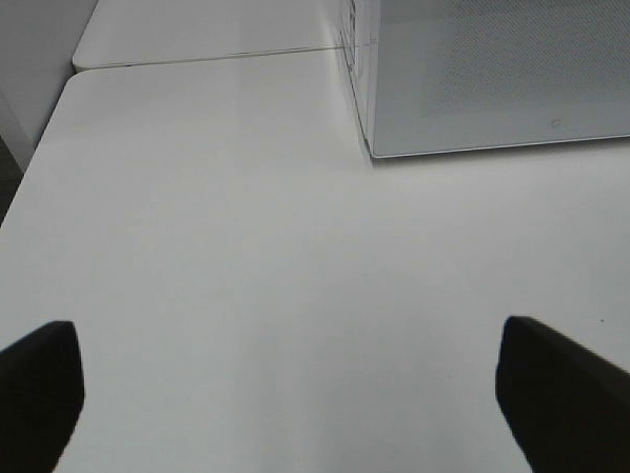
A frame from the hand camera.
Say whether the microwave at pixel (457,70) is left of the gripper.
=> No
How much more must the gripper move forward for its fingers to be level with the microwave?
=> 36.0 centimetres
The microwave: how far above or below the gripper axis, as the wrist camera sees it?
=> Up 3.4 centimetres
